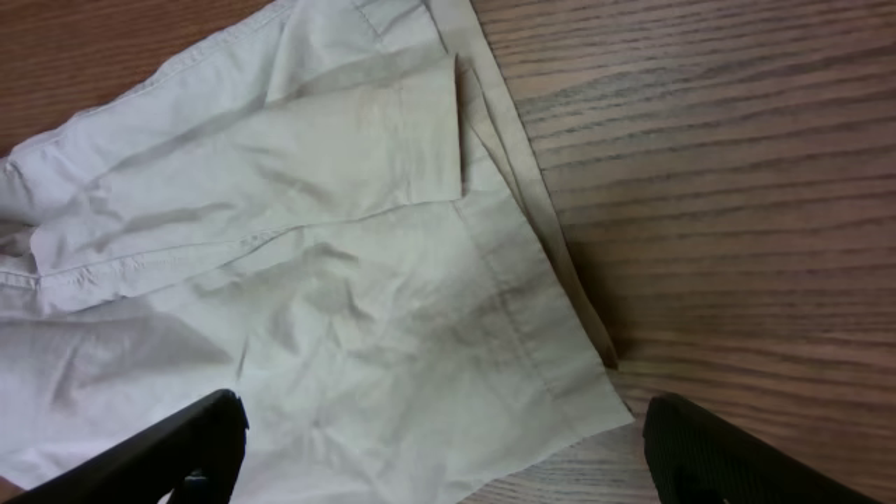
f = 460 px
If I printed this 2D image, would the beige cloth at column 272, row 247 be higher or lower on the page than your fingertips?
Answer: higher
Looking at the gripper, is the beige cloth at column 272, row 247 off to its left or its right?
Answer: left
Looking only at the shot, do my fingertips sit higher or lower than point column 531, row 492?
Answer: higher
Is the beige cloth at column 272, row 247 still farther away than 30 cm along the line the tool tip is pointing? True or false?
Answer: false
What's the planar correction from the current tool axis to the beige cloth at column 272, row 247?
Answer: left by 10.2 cm / down by 3.8 cm
